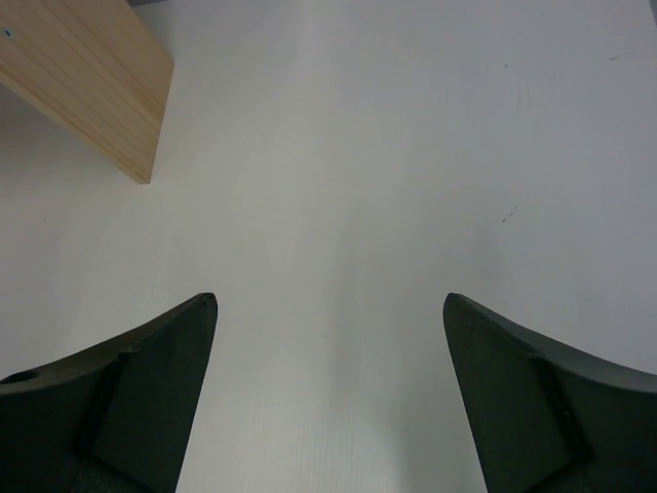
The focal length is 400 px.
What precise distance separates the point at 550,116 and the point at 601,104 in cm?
5.2

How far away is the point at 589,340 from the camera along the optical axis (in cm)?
35.7

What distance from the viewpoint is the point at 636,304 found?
1.175 feet

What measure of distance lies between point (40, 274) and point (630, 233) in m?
0.679

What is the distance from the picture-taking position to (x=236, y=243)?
46.7cm

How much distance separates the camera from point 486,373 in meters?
0.110

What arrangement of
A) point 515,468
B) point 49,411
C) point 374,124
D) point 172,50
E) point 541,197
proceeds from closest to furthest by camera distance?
point 49,411 → point 515,468 → point 541,197 → point 374,124 → point 172,50

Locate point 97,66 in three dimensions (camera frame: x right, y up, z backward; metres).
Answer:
(-0.262, 0.205, -0.442)

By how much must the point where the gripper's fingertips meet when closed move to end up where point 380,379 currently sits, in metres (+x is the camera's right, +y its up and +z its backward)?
(0.048, -0.104, -0.235)

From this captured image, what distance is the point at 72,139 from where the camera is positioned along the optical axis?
1.921 ft

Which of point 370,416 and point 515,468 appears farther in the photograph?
point 370,416

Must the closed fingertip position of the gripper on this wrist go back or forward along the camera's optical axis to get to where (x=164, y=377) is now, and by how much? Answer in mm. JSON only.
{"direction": "back", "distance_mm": 44}

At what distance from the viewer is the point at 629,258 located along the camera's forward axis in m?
0.372

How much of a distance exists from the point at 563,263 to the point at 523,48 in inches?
10.47

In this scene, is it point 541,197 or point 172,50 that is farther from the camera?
point 172,50

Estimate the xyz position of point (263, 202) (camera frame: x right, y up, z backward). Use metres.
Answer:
(-0.082, 0.057, -0.477)

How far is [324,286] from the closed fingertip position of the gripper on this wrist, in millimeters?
279

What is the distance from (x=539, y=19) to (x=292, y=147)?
1.104 feet

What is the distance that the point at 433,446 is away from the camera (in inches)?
14.04

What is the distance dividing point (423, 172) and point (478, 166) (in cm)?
5.9

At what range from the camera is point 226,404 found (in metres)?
0.409

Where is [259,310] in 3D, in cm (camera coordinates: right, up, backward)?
(-7.9, -6.5, -43.5)

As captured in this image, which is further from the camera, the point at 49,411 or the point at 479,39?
the point at 479,39

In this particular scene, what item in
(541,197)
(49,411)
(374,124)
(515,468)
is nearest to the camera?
(49,411)

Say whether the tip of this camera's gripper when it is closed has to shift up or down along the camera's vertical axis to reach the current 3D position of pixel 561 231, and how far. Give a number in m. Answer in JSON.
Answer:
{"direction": "up", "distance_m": 0.038}

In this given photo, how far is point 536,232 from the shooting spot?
1.305 ft

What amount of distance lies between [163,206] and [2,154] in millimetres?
321
